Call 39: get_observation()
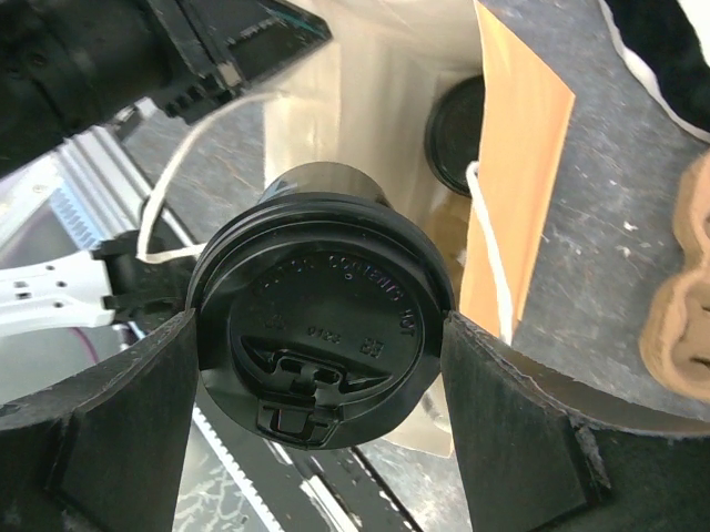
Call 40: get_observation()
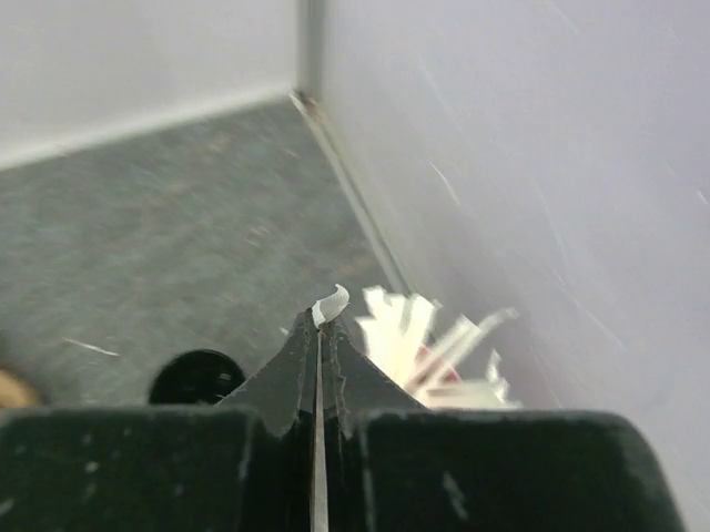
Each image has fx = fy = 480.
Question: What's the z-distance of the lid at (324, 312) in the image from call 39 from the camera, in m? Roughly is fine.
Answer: About 0.14 meters.

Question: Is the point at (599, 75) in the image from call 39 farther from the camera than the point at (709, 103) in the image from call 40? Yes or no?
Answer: Yes.

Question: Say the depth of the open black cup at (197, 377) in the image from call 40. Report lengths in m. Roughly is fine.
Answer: About 0.44 meters.

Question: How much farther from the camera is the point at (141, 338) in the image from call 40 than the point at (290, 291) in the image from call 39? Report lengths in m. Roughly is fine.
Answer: 0.42 meters.

